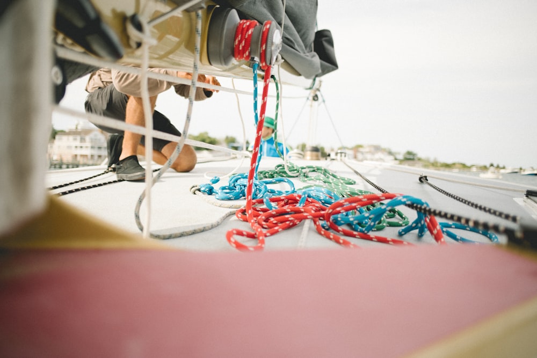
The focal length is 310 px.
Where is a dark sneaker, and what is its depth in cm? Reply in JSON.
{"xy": [114, 148], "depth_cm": 228.7}
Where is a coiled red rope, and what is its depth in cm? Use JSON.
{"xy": [314, 214], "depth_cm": 107.8}
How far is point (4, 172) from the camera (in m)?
0.510
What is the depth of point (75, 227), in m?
0.595
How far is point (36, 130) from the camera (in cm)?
52.4
